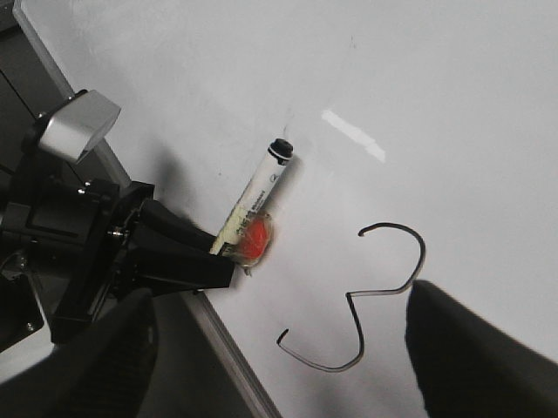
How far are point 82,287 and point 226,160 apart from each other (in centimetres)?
15.0

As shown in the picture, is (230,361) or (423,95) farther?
(230,361)

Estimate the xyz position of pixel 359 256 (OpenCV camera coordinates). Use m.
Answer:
(0.050, 0.034, 0.255)

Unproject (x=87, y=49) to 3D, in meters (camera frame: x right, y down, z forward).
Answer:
(-0.237, -0.189, 0.545)

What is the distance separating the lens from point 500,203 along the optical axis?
0.671 ft

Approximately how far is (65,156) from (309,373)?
0.648ft

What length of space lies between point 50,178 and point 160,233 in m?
0.076

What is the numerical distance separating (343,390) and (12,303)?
0.307m

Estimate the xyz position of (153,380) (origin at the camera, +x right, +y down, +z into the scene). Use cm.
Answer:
(-9.6, 14.2, 33.9)

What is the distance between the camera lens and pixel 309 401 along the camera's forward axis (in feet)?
0.890

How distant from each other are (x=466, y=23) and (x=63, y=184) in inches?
9.83

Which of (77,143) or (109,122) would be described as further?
(109,122)

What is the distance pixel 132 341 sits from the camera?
9.4cm

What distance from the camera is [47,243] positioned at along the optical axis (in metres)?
0.260

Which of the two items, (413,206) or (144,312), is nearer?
(144,312)

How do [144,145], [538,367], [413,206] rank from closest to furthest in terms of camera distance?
1. [538,367]
2. [413,206]
3. [144,145]

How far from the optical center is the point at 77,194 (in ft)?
0.882

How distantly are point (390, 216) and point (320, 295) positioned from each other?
6.9 cm

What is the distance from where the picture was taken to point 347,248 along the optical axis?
261 millimetres

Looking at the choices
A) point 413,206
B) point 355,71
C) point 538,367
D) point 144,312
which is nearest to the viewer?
point 538,367

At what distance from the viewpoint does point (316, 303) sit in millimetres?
275

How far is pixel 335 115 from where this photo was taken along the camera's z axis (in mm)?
276

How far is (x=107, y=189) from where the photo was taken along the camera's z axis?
28.0 centimetres
